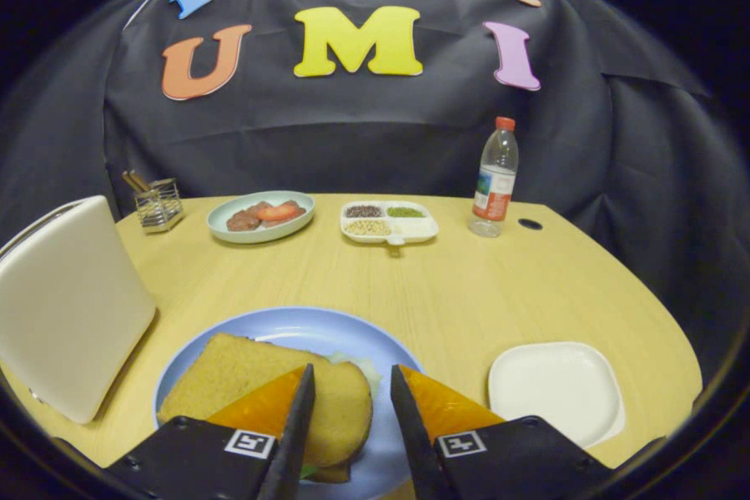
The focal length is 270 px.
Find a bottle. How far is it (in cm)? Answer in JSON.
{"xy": [498, 169], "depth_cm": 37.0}
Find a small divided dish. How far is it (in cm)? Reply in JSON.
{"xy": [398, 230], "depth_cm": 42.0}
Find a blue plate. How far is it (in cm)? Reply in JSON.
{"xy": [319, 330], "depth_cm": 22.6}
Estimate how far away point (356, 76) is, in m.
0.57
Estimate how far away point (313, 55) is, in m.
0.53
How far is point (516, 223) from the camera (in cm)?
49.6
